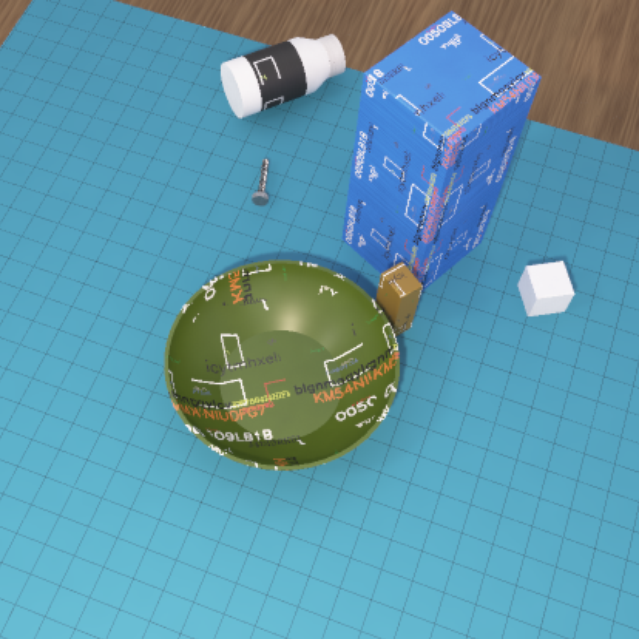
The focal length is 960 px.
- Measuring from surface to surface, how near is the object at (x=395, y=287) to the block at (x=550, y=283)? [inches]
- 3 inches
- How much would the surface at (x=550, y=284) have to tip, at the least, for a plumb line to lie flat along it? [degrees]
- 90°
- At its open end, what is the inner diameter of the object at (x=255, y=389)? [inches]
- 6 inches
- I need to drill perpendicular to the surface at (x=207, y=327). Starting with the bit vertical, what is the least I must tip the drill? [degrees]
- 45°
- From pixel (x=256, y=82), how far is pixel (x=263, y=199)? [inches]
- 4 inches
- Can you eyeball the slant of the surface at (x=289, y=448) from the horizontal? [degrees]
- 40°
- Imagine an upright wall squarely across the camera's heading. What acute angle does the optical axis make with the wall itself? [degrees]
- 30°
